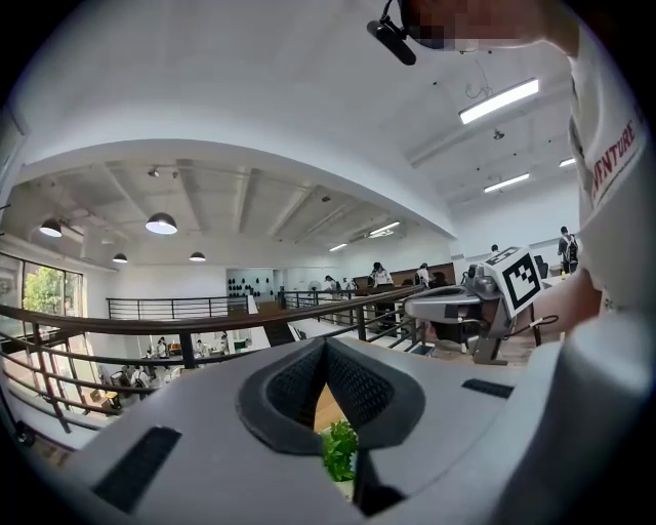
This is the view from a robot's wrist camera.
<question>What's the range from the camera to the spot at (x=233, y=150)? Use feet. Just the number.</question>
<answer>2.9</answer>
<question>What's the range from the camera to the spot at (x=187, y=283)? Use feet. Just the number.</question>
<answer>15.1</answer>
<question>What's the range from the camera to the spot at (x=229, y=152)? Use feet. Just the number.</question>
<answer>2.9</answer>
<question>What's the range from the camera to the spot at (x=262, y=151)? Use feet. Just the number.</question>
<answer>3.1</answer>
